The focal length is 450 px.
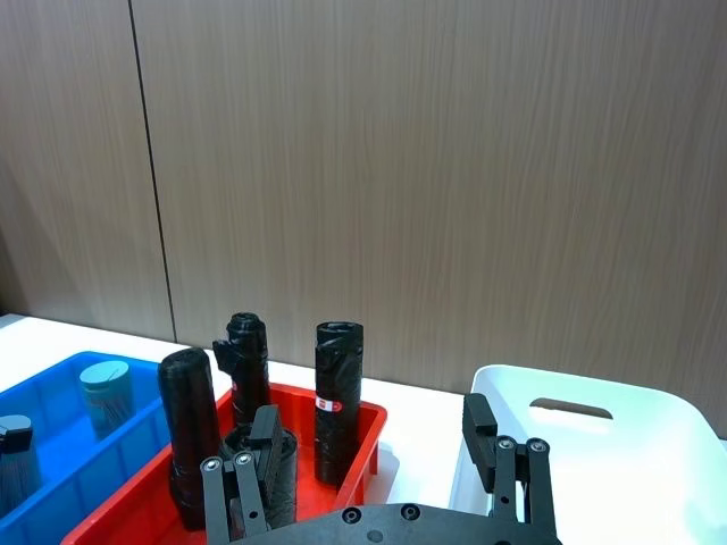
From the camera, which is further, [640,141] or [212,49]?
[212,49]

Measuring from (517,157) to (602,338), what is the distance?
24.7cm

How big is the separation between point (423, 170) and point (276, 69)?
0.23m

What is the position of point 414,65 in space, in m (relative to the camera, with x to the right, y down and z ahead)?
(0.061, -0.242, 0.517)

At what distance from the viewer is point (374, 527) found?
0.10m

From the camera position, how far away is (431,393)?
0.63 metres

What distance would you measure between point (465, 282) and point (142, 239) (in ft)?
1.66

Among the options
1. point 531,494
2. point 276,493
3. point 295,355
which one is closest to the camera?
point 531,494

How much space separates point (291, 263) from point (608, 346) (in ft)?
1.41

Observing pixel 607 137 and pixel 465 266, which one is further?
pixel 465 266

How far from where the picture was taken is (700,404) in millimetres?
536

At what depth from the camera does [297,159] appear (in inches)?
23.44

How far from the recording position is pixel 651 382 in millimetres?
545

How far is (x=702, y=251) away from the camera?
0.49 meters

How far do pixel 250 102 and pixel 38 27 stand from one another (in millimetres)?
353

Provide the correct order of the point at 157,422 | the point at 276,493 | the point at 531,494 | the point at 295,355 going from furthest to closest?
the point at 295,355 → the point at 157,422 → the point at 276,493 → the point at 531,494

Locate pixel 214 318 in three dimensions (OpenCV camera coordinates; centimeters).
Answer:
(-23.6, 7.3, 71.7)

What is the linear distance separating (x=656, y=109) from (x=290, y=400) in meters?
0.49

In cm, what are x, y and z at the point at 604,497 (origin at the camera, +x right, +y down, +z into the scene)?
(24.2, 22.4, 44.0)

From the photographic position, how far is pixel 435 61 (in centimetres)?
50.9

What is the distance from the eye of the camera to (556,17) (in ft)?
1.51

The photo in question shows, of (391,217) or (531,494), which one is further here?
(391,217)

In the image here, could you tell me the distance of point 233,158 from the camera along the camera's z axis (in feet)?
2.05
